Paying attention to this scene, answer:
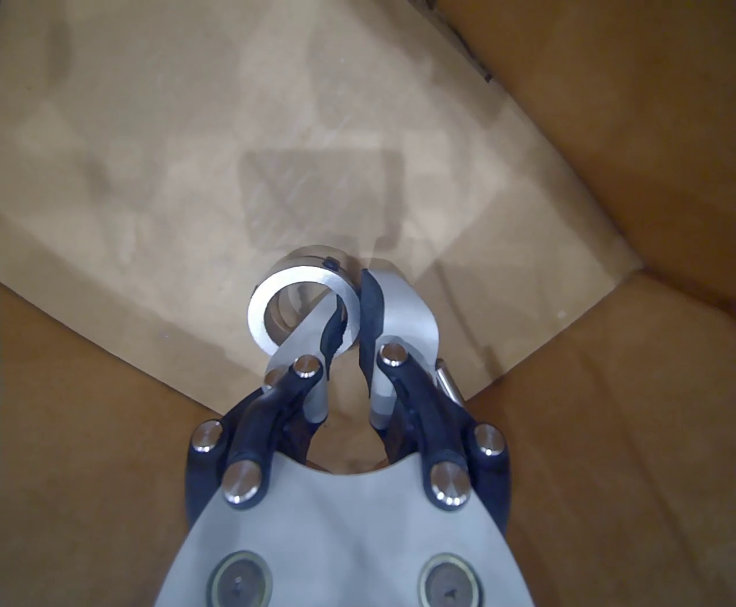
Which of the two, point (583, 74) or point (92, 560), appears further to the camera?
point (92, 560)

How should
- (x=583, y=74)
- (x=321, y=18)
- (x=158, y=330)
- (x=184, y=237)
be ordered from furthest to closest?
1. (x=158, y=330)
2. (x=184, y=237)
3. (x=321, y=18)
4. (x=583, y=74)

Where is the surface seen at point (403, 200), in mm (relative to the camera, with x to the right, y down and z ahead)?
(19, -38, 114)

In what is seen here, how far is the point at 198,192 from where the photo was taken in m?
0.11

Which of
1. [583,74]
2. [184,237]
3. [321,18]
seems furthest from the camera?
[184,237]

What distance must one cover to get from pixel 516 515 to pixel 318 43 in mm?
200

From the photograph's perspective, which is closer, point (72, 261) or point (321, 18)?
point (321, 18)

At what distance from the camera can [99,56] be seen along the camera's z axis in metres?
0.09

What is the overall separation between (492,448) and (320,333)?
65 millimetres

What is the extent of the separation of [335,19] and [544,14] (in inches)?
2.63

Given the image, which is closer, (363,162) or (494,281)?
(363,162)

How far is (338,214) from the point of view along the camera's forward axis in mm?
116

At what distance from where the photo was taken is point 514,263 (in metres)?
0.12

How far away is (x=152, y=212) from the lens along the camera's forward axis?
0.12 metres

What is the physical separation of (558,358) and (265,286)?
5.81 inches

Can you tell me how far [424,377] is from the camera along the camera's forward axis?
82 millimetres

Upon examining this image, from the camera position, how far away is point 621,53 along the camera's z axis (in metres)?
0.05

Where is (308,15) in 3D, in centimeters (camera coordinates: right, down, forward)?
(-1.7, -9.5, 8.7)

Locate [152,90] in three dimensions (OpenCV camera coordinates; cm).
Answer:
(-7.9, -7.7, 9.7)

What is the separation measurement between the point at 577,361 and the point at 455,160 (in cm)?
11.2

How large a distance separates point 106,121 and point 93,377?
0.13 m

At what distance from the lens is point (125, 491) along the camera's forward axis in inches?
4.55

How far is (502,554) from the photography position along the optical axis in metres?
0.05
